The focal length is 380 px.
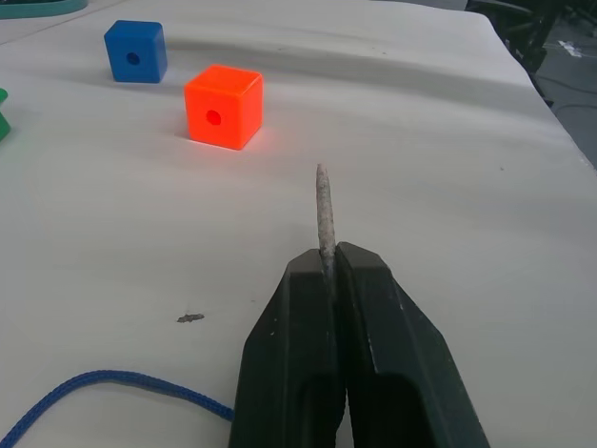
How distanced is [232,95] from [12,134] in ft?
0.363

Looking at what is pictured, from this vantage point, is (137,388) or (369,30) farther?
(369,30)

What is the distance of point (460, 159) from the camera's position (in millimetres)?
195

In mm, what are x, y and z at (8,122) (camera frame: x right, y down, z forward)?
(-138, -48, 174)

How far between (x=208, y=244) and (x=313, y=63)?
21.0 centimetres

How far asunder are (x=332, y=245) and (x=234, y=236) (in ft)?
0.169

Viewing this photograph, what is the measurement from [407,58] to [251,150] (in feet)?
0.671

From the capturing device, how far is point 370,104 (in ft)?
0.787

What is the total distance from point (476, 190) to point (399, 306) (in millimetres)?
127

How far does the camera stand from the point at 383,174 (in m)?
0.178

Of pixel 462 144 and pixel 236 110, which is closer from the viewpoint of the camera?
pixel 236 110

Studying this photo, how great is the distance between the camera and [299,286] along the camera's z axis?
7.5cm

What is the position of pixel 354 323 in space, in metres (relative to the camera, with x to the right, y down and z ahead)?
(0.010, 0.018, 0.069)

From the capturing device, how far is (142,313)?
11.1 cm

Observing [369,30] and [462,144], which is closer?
[462,144]

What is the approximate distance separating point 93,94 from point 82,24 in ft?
0.546

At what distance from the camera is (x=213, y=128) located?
0.588 ft

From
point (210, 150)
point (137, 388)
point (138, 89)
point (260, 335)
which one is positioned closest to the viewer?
point (260, 335)

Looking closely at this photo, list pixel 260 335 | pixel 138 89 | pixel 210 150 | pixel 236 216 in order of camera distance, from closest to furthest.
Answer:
pixel 260 335, pixel 236 216, pixel 210 150, pixel 138 89

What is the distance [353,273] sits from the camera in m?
0.077

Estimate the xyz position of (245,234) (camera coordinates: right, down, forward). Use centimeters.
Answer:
(-2.0, 0.4, 13.9)

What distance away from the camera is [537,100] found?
0.882ft

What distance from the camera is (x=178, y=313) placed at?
112 millimetres
